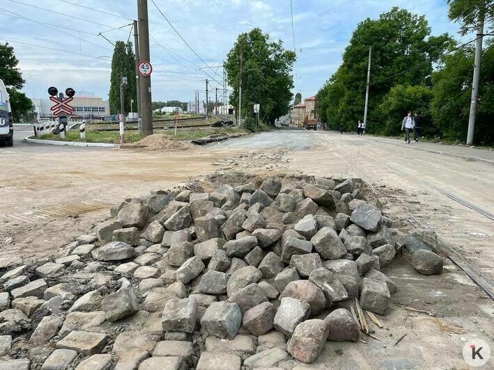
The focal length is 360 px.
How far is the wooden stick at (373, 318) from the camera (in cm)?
274.9
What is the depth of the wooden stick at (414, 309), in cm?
289.8
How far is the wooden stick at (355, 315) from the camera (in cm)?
275.4
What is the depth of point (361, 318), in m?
2.729
